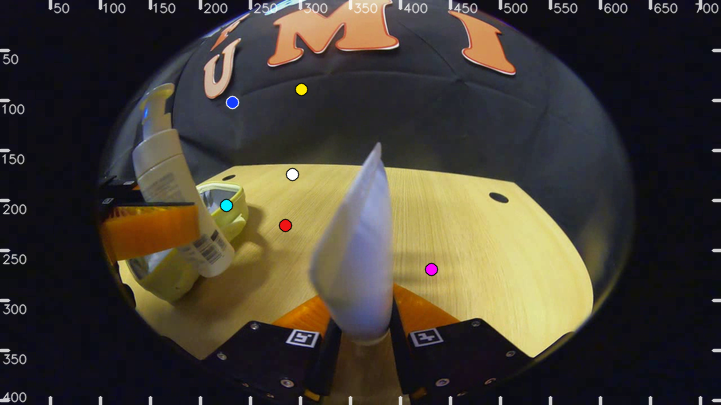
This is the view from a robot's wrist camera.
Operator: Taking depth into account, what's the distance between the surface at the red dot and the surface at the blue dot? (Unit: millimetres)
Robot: 638 mm
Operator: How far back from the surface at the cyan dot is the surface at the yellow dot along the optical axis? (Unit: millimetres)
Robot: 176 mm
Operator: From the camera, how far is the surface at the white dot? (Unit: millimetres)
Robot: 539 mm
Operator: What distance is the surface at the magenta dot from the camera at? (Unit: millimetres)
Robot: 225 mm
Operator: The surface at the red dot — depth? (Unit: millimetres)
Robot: 319 mm
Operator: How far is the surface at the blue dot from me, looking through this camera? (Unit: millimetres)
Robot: 444 mm
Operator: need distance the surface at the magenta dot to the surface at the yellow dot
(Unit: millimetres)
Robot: 619 mm
